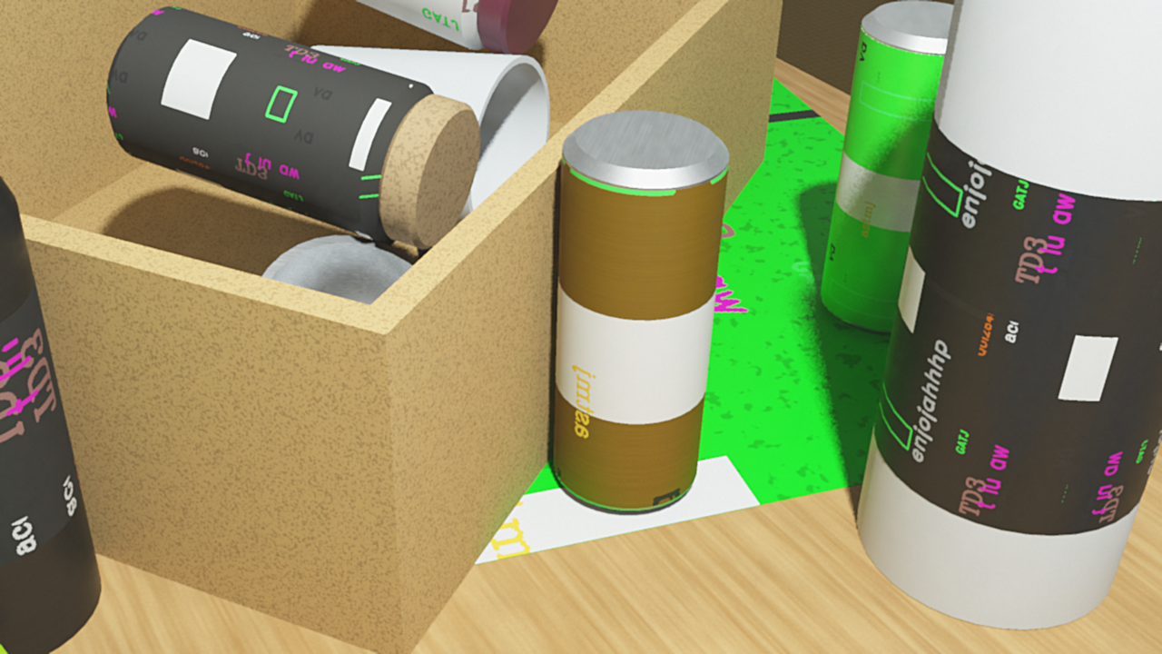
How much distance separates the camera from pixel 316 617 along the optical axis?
16.13 inches

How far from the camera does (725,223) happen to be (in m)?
0.653

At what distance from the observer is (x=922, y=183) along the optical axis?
1.285 ft

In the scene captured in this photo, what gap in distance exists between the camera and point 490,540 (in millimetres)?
451

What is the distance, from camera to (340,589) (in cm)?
39.8

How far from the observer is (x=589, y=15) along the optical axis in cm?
70.4

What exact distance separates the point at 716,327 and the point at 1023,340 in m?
0.213

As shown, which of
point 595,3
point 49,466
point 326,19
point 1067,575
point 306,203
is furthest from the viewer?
point 326,19

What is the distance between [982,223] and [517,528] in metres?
0.191

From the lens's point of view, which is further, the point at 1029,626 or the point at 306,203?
the point at 306,203

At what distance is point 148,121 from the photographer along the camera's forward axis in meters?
0.485

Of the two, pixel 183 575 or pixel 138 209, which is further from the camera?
pixel 138 209

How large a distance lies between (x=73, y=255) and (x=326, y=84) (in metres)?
0.130

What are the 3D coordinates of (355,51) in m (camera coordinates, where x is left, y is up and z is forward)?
(0.105, 0.128, 0.611)

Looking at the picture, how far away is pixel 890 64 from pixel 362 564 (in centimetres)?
27.9

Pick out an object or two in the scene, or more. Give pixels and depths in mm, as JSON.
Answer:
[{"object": "jar", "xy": [293, 126], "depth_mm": 466}]

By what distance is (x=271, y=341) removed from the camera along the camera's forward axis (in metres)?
0.357

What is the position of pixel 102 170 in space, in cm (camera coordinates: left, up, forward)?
(23.8, 7.8, 65.3)
